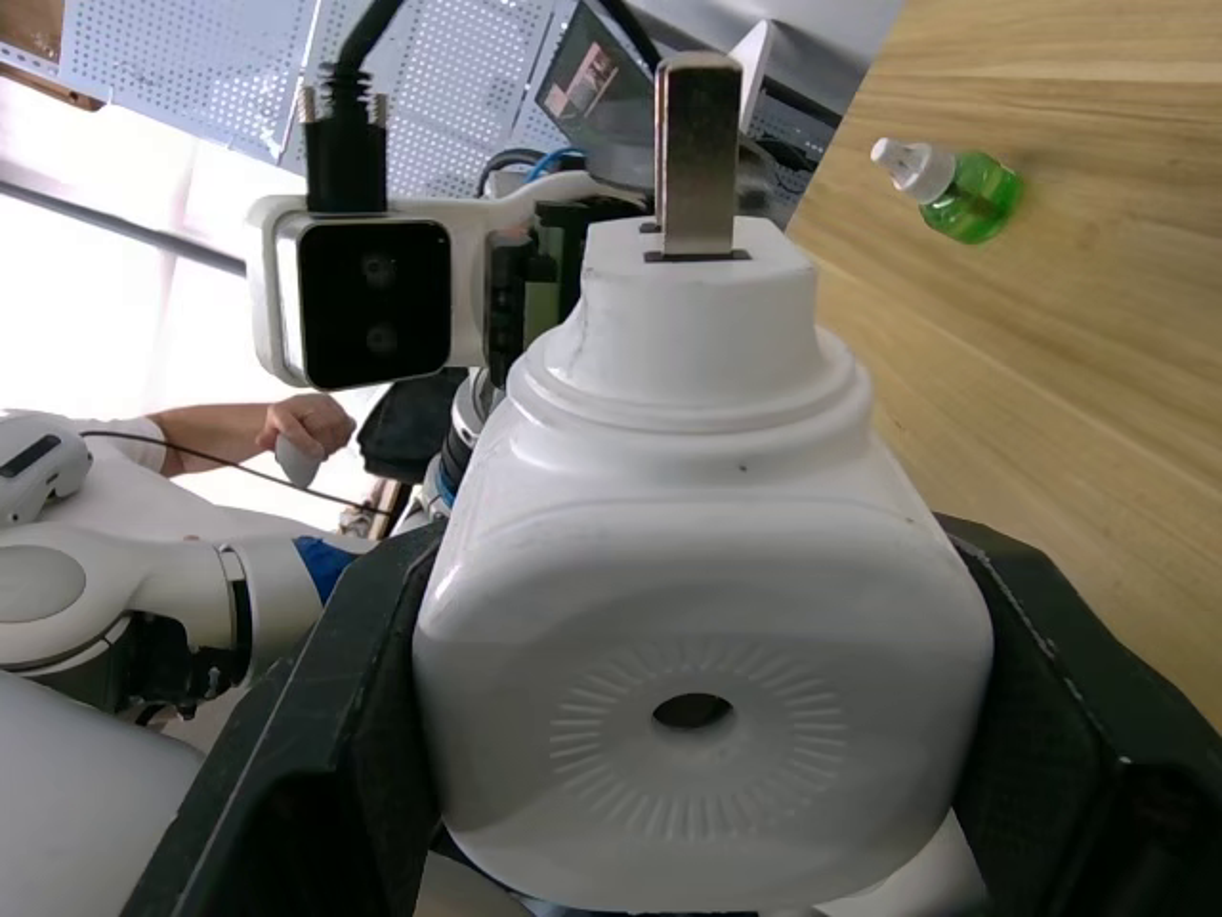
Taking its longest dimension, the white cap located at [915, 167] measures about 2 in.
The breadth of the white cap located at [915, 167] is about 1 in.
